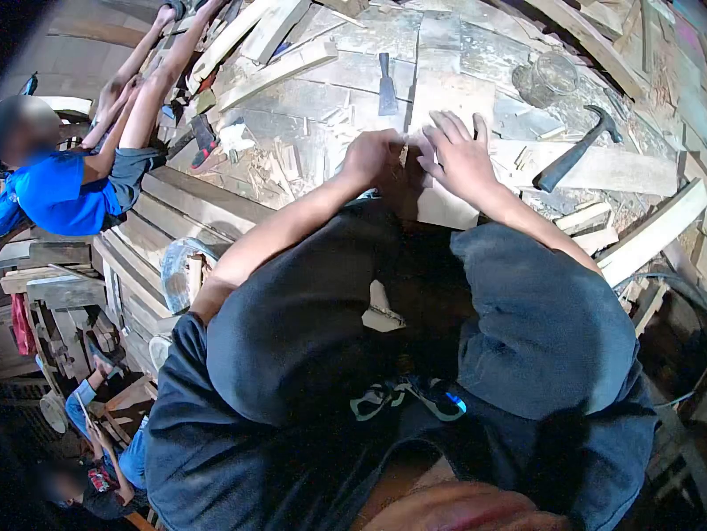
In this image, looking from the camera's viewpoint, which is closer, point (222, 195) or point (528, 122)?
point (528, 122)

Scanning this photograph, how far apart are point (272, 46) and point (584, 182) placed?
933mm

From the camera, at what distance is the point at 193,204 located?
649mm

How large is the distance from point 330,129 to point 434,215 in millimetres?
360

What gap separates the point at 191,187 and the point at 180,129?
0.323 meters

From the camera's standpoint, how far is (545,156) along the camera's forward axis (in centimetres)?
46.5

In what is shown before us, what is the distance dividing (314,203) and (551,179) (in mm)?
487

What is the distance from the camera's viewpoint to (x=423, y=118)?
398 millimetres

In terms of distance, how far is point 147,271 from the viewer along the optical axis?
823 millimetres

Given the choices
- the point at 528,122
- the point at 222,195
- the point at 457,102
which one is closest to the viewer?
the point at 457,102

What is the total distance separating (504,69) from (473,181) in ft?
1.348

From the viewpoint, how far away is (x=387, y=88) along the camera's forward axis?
1.773 feet

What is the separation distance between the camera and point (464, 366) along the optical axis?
24.2 cm

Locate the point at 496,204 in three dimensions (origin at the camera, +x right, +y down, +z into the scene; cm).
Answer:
(19.5, -8.4, 32.9)

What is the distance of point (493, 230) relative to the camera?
330 millimetres

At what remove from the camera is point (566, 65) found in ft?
1.246

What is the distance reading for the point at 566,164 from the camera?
1.406 feet

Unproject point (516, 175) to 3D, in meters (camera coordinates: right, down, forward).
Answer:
(0.358, -0.202, 0.500)

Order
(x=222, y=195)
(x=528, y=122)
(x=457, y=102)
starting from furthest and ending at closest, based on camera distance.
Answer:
1. (x=222, y=195)
2. (x=528, y=122)
3. (x=457, y=102)

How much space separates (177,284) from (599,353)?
73.7 cm

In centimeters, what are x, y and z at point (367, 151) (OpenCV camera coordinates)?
(1.8, -16.3, 36.7)
